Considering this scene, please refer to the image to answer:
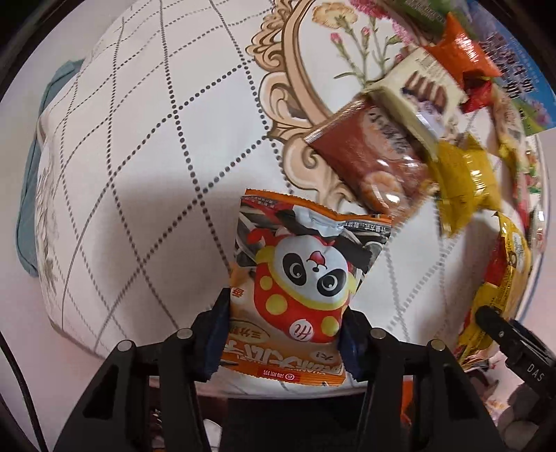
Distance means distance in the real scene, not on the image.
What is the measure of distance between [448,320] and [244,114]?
268 millimetres

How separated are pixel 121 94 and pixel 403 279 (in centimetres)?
29.0

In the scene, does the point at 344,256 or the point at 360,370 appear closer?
the point at 360,370

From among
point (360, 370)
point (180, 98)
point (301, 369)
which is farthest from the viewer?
point (180, 98)

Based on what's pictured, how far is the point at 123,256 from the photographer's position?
127 millimetres

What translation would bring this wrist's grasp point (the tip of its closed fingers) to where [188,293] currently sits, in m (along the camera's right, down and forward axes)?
(-0.061, 0.004, 0.001)

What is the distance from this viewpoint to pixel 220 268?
0.436 feet

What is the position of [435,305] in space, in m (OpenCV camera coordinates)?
(0.150, 0.067, 0.158)

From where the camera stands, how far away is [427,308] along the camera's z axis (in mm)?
157

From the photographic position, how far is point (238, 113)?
5.09 inches

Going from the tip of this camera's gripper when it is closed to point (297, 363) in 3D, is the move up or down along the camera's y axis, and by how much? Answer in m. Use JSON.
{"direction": "down", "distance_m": 0.025}

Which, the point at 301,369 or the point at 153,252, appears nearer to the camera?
the point at 301,369

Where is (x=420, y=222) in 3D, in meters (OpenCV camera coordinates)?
(0.120, -0.011, 0.153)

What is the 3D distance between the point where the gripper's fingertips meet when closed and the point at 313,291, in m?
0.046

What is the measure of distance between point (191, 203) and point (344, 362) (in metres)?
0.124

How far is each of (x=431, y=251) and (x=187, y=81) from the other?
0.813 ft

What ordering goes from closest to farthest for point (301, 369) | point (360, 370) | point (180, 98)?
point (360, 370) → point (301, 369) → point (180, 98)

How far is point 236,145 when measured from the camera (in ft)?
0.428

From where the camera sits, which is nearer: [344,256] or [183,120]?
[344,256]

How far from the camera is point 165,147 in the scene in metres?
0.125

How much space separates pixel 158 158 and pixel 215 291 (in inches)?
3.93

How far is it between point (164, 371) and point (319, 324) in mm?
65

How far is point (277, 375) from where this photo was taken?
87 millimetres

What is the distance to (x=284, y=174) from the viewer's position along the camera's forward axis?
13.5 centimetres

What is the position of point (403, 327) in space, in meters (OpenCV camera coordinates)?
(0.110, 0.081, 0.154)

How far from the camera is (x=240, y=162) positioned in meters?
0.131

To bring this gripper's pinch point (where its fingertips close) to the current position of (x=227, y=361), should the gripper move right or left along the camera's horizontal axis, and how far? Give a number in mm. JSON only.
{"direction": "left", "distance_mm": 25}
